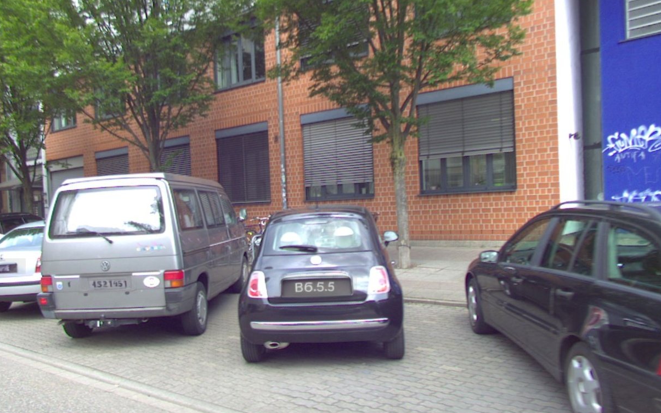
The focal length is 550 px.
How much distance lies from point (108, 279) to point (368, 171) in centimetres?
1019

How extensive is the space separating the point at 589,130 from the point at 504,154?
3.58 m

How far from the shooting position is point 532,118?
42.0ft

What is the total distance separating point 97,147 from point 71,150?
6.60ft

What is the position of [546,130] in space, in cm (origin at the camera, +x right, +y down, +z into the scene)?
(465, -159, 1266)

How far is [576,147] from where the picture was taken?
14.1 meters

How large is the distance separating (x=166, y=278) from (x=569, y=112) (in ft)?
36.0

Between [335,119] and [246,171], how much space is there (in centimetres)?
574

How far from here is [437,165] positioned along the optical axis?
1451 centimetres

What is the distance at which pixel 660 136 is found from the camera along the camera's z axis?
12545mm

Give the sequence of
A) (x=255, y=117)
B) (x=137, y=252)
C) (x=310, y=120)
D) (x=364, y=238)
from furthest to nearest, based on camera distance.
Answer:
(x=255, y=117), (x=310, y=120), (x=137, y=252), (x=364, y=238)

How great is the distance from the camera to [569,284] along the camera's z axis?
4032mm

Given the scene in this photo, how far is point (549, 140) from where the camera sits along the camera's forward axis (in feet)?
41.4

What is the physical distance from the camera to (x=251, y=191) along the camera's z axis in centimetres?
1655

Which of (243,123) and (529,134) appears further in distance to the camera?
(243,123)

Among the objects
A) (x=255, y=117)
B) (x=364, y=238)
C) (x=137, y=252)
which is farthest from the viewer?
(x=255, y=117)

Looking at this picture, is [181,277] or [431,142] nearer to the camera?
[181,277]

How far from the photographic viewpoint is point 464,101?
13.7 metres

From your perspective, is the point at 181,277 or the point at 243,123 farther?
the point at 243,123

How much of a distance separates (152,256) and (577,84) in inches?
485

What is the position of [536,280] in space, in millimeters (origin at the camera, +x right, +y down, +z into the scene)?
(1668, 594, 4724)

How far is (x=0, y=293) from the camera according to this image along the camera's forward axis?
7.42m

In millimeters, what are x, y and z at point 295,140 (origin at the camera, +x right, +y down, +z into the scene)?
(-1081, -1913, 16358)
